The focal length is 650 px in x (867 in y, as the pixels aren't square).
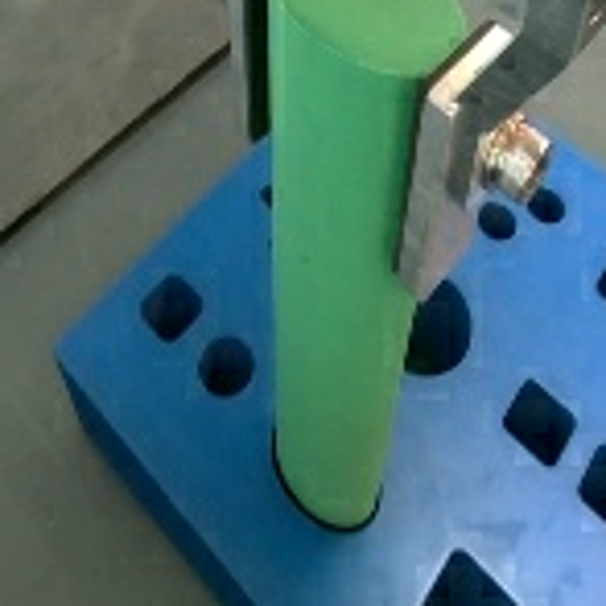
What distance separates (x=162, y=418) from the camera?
25.1cm

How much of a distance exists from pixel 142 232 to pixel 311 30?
0.261m

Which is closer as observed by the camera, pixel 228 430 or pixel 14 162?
pixel 228 430

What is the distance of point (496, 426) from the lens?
252 mm

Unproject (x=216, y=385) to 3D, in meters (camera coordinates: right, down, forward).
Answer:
(-0.038, 0.027, 0.281)

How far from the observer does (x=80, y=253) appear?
0.355 metres

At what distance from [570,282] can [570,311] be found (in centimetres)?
1.2

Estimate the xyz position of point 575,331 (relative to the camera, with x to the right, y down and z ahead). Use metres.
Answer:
(0.115, 0.009, 0.273)

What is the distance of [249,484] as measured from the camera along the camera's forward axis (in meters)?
0.239

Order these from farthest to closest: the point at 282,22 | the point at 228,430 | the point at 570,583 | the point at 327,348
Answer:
1. the point at 228,430
2. the point at 570,583
3. the point at 327,348
4. the point at 282,22

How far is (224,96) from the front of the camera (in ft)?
1.373

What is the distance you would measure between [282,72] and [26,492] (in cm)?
22.4

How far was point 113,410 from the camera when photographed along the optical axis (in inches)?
9.92

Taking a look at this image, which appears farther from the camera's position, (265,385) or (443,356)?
(443,356)

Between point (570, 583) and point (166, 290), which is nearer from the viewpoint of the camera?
point (570, 583)

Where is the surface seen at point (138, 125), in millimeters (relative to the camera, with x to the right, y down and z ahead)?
(-103, -83, 404)

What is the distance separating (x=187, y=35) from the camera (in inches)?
16.38

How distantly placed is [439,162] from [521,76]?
1.8 centimetres

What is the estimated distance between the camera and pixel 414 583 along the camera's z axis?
22.3 cm

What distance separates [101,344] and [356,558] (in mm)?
122

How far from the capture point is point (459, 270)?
0.288 meters

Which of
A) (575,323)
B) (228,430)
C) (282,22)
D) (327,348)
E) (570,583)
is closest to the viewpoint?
(282,22)

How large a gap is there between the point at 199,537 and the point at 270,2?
0.496 ft
